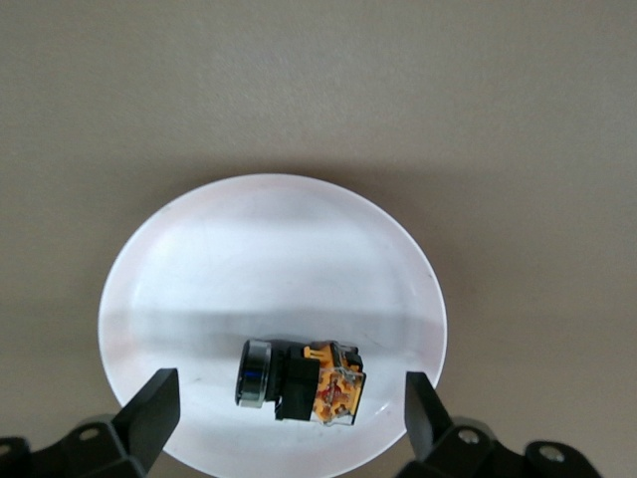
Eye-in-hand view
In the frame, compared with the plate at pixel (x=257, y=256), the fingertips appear lower.
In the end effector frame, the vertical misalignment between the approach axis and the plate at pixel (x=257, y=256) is 5 cm up.
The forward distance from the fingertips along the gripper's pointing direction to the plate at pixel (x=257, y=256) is 5 cm.
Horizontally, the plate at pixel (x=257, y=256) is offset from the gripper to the left.
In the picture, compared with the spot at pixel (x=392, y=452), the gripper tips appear higher.
